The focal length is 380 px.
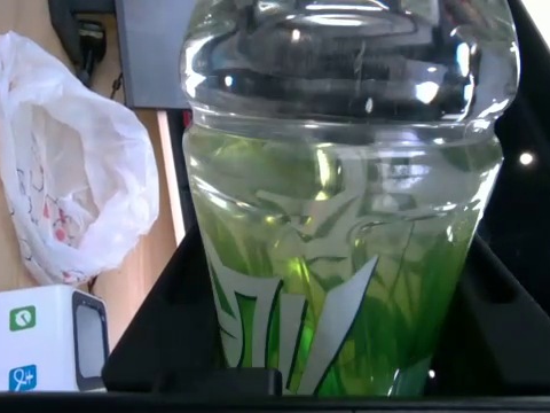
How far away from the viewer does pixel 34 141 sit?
1.711 feet

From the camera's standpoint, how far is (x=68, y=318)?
0.31m

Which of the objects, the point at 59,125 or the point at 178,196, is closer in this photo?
the point at 59,125

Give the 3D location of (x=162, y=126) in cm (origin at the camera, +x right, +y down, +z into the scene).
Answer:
(-24.7, -17.5, 84.0)

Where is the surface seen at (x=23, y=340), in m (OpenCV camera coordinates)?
(-0.187, 0.100, 0.289)

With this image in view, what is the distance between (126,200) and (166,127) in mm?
270

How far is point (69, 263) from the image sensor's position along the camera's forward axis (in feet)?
1.50

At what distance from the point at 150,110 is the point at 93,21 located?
0.26 meters

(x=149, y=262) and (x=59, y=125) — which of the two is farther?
(x=149, y=262)

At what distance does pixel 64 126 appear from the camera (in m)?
0.59

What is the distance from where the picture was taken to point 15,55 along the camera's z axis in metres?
0.41

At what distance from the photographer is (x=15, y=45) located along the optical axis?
1.345 ft

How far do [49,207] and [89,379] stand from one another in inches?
11.38

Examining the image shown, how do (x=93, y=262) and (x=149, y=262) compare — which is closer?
(x=93, y=262)

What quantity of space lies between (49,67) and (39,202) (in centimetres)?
16.8

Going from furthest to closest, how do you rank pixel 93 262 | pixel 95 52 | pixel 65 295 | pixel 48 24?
pixel 95 52, pixel 48 24, pixel 93 262, pixel 65 295

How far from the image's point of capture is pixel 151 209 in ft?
2.05

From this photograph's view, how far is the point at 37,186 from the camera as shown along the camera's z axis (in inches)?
19.59

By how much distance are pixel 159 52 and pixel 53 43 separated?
0.21 meters

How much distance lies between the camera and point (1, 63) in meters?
0.39

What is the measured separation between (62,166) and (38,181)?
0.332ft

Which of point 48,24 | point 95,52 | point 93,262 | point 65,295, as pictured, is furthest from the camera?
point 95,52

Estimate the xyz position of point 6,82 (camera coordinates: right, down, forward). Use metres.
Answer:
(-0.267, -0.124, 0.388)
